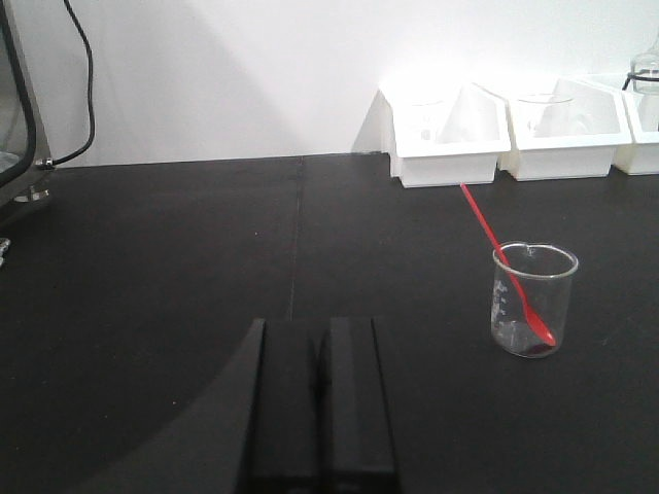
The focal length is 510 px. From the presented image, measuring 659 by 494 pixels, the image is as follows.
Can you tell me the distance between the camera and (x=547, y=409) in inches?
13.03

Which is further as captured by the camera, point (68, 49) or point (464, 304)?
point (68, 49)

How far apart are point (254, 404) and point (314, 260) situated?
0.453m

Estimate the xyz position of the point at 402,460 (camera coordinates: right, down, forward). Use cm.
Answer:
(1.2, 3.3, 7.2)

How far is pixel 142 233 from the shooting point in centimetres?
63.1

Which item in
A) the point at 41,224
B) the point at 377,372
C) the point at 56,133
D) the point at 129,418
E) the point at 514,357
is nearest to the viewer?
the point at 377,372

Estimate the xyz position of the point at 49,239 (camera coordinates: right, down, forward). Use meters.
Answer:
(-0.328, 0.017, 0.633)

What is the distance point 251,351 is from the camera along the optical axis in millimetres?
101

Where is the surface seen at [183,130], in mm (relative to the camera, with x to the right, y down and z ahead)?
(-234, -169, 899)

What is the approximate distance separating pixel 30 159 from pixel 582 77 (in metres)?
0.879

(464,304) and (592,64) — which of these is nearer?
(464,304)

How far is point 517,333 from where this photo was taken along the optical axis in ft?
1.234

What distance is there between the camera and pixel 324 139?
0.909 metres

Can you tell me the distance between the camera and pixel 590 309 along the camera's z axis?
0.431 meters

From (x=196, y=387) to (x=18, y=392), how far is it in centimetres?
13.2

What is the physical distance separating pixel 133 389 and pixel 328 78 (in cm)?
63.7

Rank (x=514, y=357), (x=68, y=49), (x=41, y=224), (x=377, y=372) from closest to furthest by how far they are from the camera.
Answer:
1. (x=377, y=372)
2. (x=514, y=357)
3. (x=41, y=224)
4. (x=68, y=49)

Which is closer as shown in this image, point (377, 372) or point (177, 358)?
point (377, 372)

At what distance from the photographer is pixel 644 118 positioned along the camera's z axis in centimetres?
73.5

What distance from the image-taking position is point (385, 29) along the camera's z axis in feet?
2.744

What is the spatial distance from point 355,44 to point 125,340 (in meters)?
0.618

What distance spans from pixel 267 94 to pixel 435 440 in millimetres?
848

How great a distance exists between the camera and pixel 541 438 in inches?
12.20
